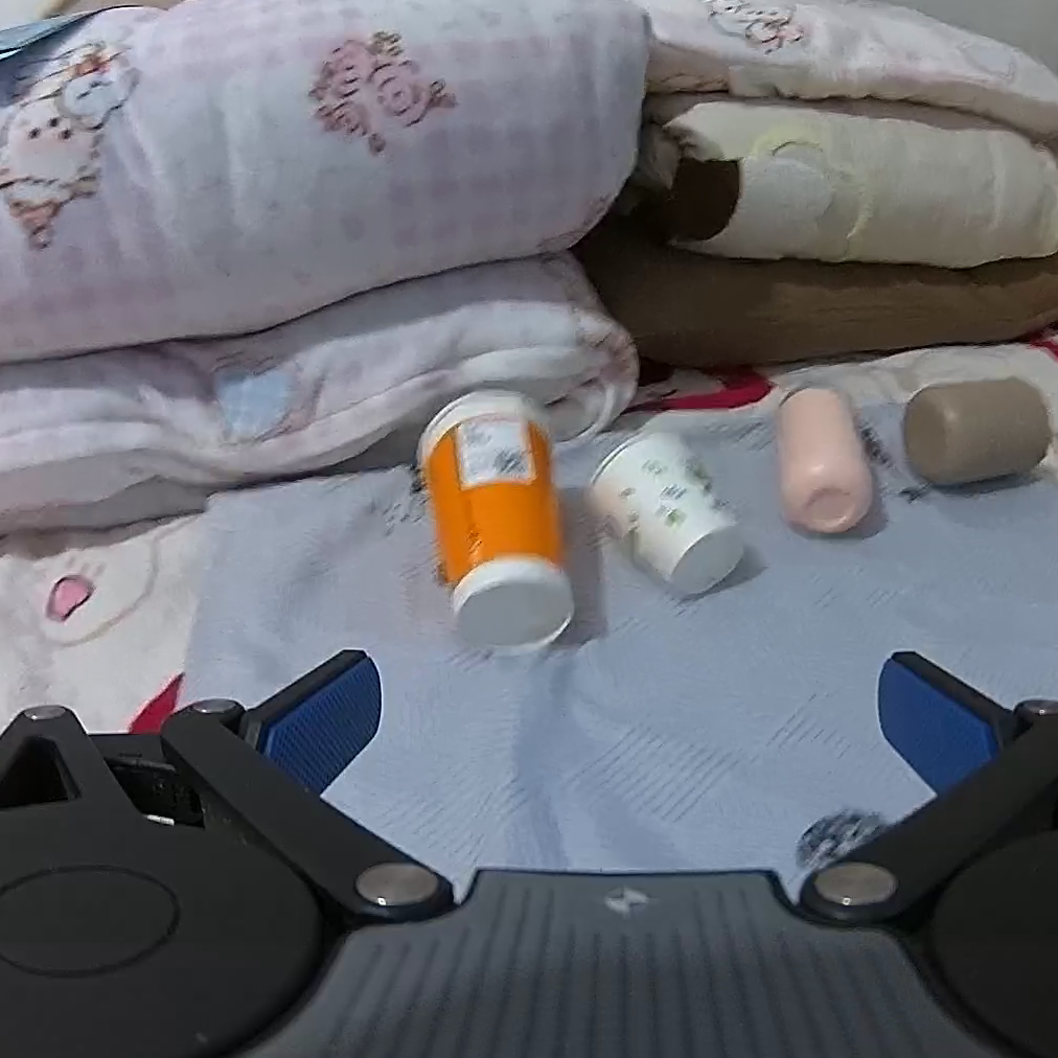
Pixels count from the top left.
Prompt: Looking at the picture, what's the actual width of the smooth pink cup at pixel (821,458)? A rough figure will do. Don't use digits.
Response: Six centimetres.

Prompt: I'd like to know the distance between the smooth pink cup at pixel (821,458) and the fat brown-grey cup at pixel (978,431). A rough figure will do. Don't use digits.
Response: Fourteen centimetres.

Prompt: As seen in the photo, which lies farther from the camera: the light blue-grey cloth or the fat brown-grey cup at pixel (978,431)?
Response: The fat brown-grey cup.

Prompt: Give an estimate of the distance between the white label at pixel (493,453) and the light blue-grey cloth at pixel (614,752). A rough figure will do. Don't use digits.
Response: Seventeen centimetres.

